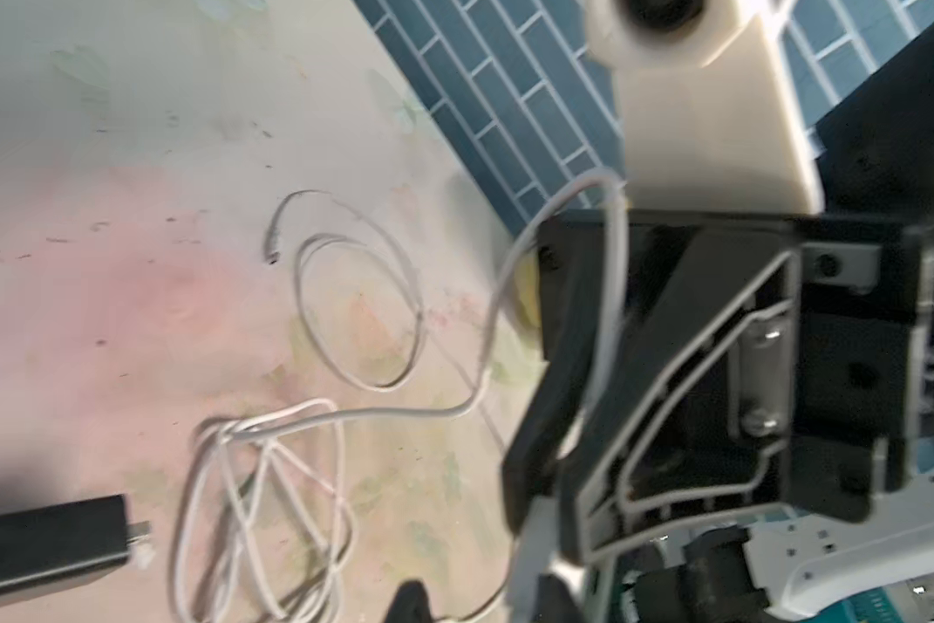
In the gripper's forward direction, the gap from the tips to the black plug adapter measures 0.084 m.
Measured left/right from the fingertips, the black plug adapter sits 0.170 m left.
